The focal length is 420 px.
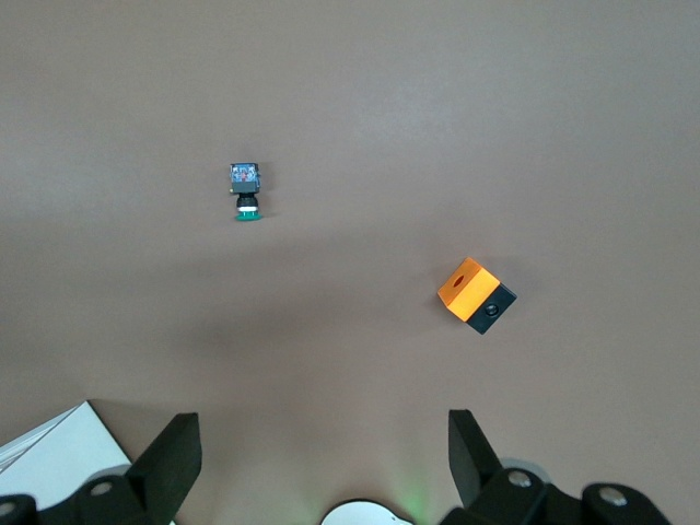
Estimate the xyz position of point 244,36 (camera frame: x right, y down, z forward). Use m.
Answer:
(-0.144, -0.304, 0.560)

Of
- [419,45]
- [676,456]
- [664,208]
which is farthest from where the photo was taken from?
[676,456]

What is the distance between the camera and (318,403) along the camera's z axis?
0.682 m

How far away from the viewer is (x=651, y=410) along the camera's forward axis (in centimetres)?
68.2

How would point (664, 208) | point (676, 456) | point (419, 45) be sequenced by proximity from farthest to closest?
point (676, 456), point (664, 208), point (419, 45)

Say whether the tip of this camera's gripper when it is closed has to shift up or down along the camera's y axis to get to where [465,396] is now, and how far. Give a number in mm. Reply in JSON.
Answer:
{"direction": "down", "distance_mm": 153}

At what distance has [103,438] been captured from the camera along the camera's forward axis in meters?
0.667

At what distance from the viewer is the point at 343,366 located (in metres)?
0.667

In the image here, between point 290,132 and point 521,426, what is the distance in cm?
58.6

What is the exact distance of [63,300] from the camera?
644mm

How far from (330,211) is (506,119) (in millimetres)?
276

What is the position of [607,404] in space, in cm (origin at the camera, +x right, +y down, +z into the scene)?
(41.4, 22.7, 68.0)

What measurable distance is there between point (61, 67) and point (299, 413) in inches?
23.96

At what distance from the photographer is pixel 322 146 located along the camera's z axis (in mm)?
592

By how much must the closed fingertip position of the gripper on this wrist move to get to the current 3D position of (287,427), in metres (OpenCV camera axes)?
(-0.097, 0.208, 0.529)

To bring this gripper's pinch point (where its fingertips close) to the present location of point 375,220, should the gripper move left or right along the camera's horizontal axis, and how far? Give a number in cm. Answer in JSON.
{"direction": "right", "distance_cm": 4.4}

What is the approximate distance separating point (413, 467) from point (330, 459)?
5.54 inches

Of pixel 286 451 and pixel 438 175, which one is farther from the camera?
pixel 286 451

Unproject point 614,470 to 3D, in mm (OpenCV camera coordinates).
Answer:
(442, 349, 708)

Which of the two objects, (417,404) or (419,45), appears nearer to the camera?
(419,45)

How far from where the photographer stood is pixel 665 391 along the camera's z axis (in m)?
0.674

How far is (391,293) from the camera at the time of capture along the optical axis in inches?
25.18

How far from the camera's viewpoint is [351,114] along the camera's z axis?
58.2 centimetres

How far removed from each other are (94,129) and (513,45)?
23.09 inches

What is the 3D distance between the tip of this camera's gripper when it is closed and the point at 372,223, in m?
0.469

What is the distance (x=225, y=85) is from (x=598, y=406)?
29.57 inches

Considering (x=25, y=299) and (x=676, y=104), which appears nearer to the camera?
(x=676, y=104)
